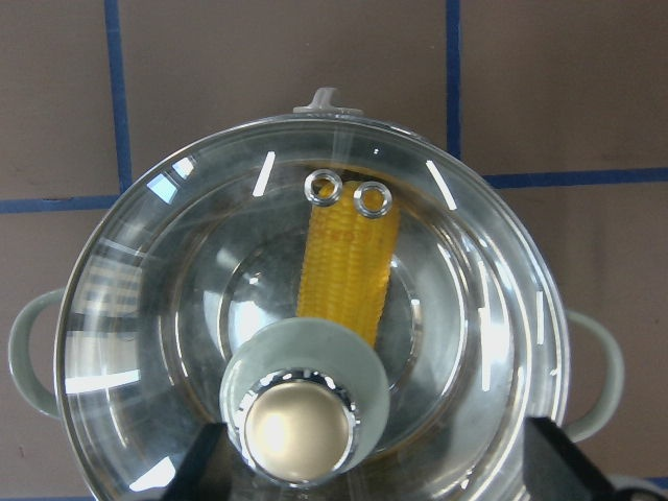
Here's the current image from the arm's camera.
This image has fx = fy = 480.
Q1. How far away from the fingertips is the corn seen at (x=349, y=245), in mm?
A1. 120 mm.

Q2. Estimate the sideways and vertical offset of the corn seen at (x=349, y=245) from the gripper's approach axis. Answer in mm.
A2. Left 6 mm / up 52 mm.

